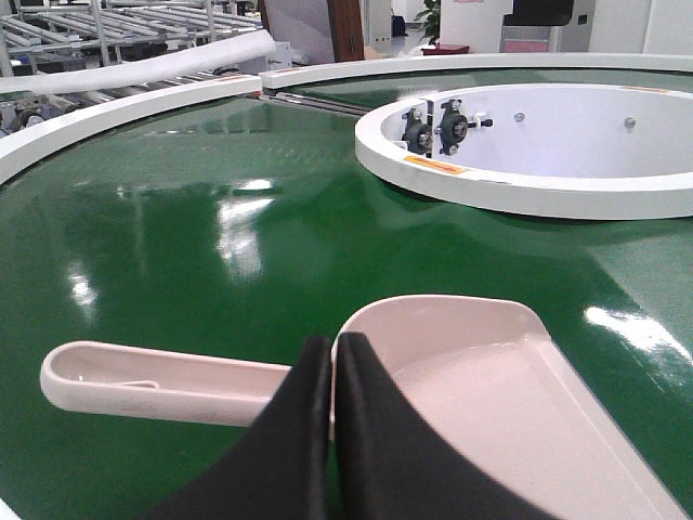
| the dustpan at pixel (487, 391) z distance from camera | 32.9 cm. |
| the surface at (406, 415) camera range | 8.4 cm. |
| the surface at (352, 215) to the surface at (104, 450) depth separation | 29.4 cm. |
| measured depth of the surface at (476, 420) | 30.8 cm. |
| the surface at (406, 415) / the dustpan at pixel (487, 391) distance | 26.7 cm. |
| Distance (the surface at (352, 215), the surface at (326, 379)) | 51.0 cm. |
